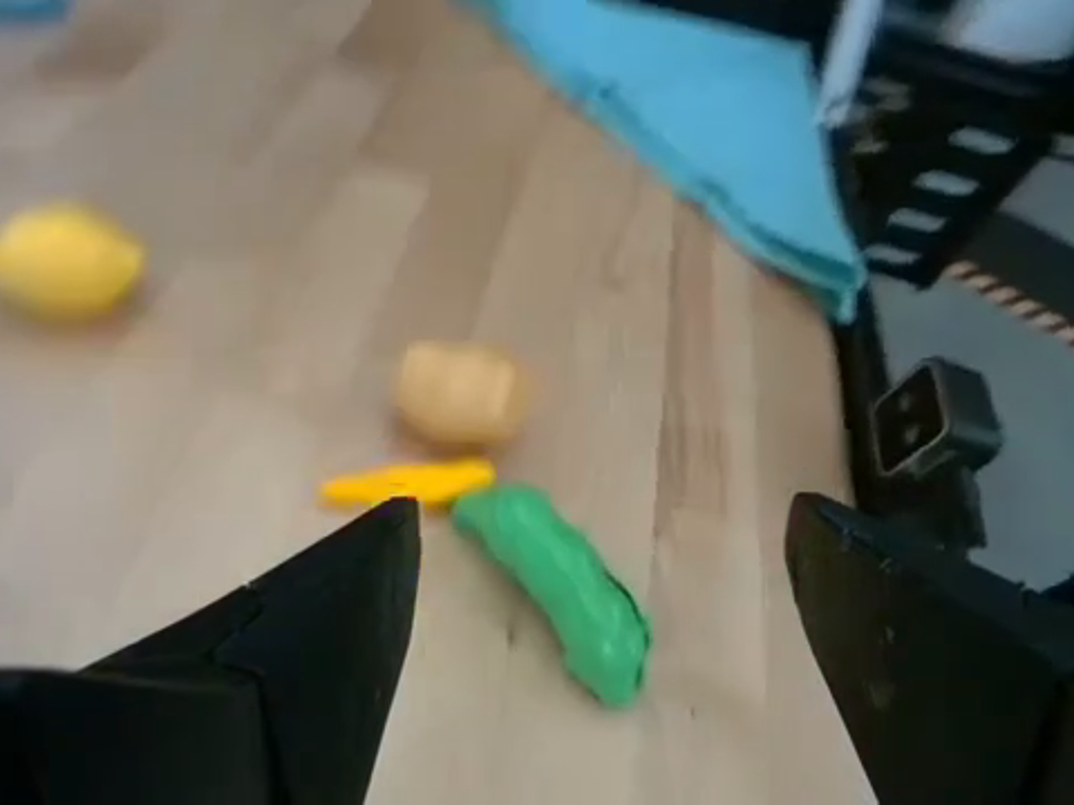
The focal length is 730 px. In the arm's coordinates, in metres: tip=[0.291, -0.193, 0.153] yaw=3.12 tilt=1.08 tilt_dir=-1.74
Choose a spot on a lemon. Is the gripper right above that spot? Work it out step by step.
Lemon: pixel (59, 260)
Spot straight below the gripper: (429, 790)
Offset right in the image ≈ -0.164 m
Offset up in the image ≈ 0.170 m
Image right, in the arm's axes = (cos(yaw), sin(yaw)) = (cos(3.12), sin(3.12)) = (-1.000, 0.022)
Image up, in the arm's axes = (-sin(yaw), cos(yaw)) = (-0.022, -1.000)
Move = offset right × image right + offset up × image up = -0.164 × (-1.000, 0.022) + 0.170 × (-0.022, -1.000) = (0.160, -0.174) m
Goal = tip + move = (0.291, -0.193) + (0.160, -0.174) = (0.451, -0.367) m
Length of the move = √(0.160² + (-0.174)²) = 0.236 m
Lined up (within 0.02 m)? 0.236 ≥ 0.02, so no
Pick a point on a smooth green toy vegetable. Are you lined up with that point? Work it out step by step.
Smooth green toy vegetable: pixel (506, 515)
Spot straight below the gripper: (429, 790)
Offset right in the image ≈ 0.017 m
Offset up in the image ≈ 0.086 m
Image right, in the arm's axes = (cos(yaw), sin(yaw)) = (cos(3.12), sin(3.12)) = (-1.000, 0.022)
Image up, in the arm's axes = (-sin(yaw), cos(yaw)) = (-0.022, -1.000)
Move = offset right × image right + offset up × image up = 0.017 × (-1.000, 0.022) + 0.086 × (-0.022, -1.000) = (-0.019, -0.086) m
Goal = tip + move = (0.291, -0.193) + (-0.019, -0.086) = (0.272, -0.279) m
Length of the move = √((-0.019)² + (-0.086)²) = 0.088 m
Lined up (within 0.02 m)? 0.088 ≥ 0.02, so no
